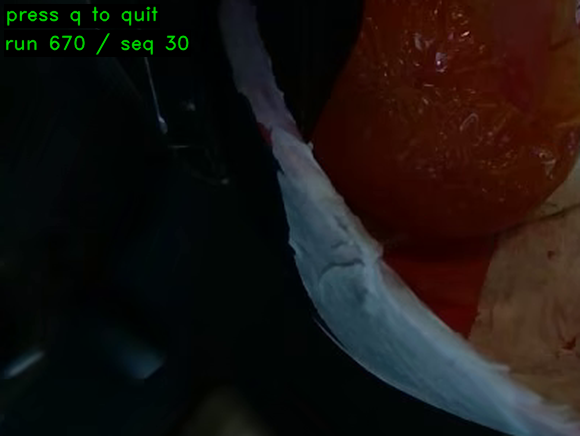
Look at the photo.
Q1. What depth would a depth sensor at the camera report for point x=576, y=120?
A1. Its depth is about 112 mm.

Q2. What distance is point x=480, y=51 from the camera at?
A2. Depth: 104 mm.

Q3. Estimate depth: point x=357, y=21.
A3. I'd estimate 65 mm.

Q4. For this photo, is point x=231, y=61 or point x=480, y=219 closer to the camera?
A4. Going with point x=231, y=61.

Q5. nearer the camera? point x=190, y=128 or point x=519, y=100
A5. Point x=190, y=128 is closest.

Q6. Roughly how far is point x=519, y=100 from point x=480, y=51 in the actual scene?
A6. approx 12 mm

